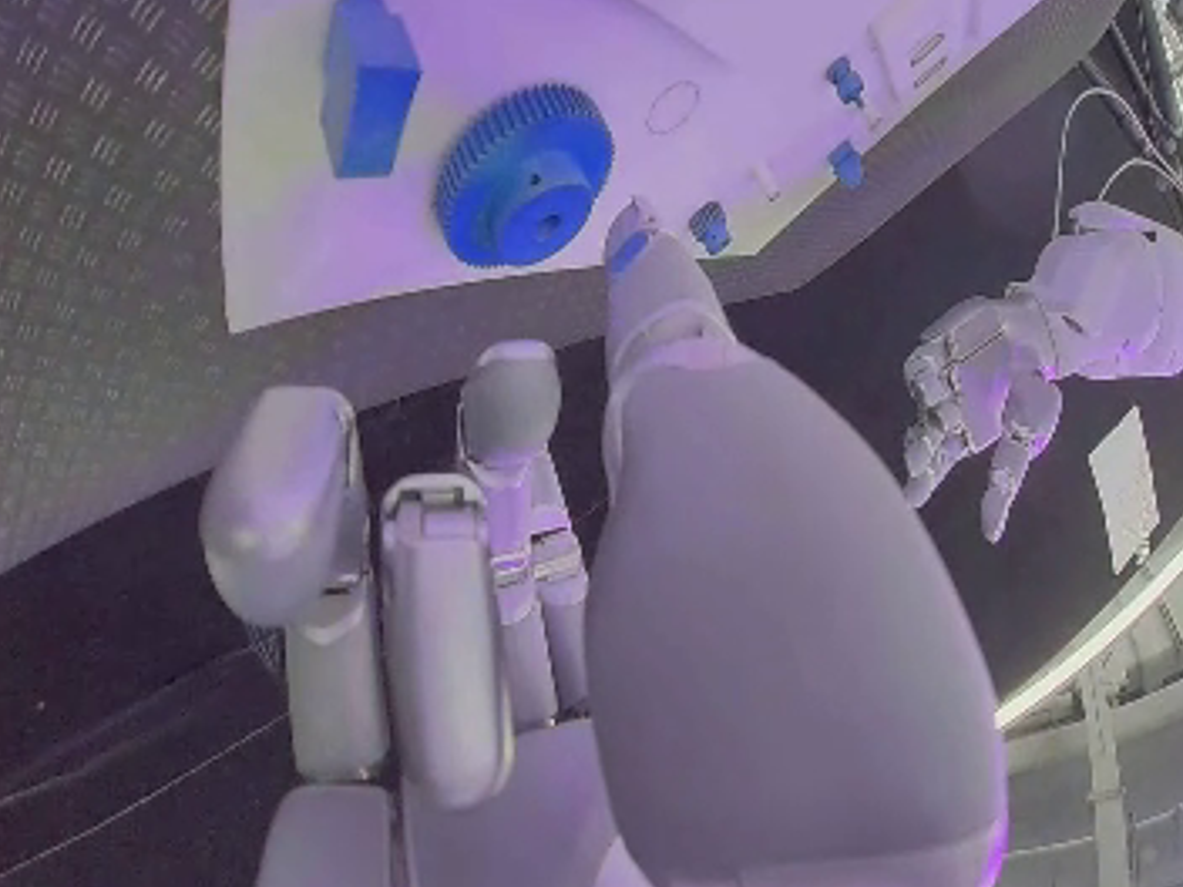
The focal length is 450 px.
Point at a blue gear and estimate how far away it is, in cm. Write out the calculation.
Pixel: (525, 176)
Edges: (454, 247), (594, 107)
Size in pixels = √((594 - 454)² + (247 - 107)²) = 198 px
Actual size ≈ 5.5 cm
Depth = focal length × actual size / size in pixels = 450 × 5.5 / 198 = 12.5 cm
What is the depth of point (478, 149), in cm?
10.9
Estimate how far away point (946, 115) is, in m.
0.334
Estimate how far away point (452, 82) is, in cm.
9.4
